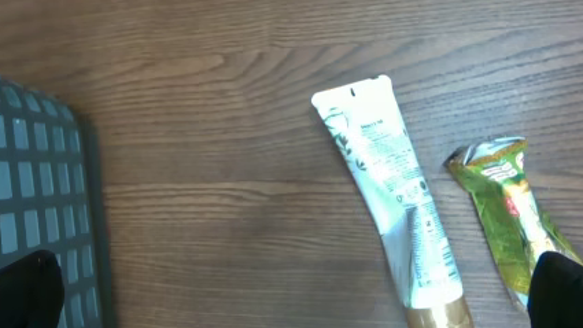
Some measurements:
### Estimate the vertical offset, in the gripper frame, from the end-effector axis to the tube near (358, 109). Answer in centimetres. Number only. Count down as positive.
8

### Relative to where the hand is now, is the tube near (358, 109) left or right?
right

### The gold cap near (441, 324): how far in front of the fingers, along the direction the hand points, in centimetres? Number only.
16

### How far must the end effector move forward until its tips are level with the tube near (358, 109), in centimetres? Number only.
27

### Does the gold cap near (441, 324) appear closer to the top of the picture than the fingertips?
no

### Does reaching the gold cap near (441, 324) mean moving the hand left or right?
right

